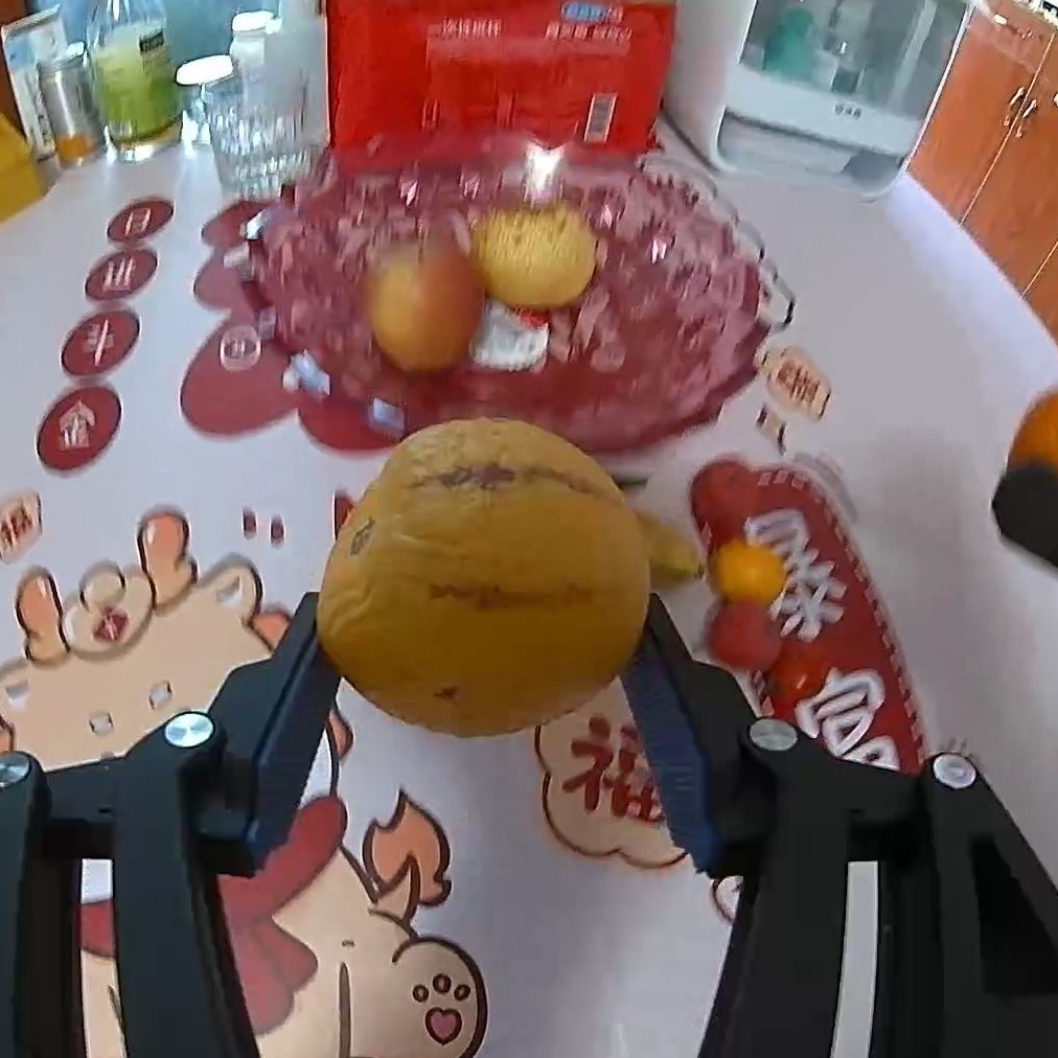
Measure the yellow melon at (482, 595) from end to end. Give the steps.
Real span ≈ 5.0 cm
Edge pixels: (396, 716), (584, 453)
Apparent span = √((584 - 396)² + (716 - 453)²) = 323 px
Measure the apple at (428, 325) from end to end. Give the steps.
Real span ≈ 6.9 cm
Edge pixels: (421, 242), (432, 372)
Apparent span = √((432 - 421)² + (372 - 242)²) = 130 px
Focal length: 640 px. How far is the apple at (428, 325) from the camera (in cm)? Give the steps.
Depth = focal length × real span / apparent span = 640 × 6.9 / 130 = 34.0 cm
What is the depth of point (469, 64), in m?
0.415
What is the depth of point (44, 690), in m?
0.231
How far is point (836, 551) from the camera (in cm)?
30.8
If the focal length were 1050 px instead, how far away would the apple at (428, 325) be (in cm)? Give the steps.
Depth = focal length × real span / apparent span = 1050 × 6.9 / 130 = 55.7 cm
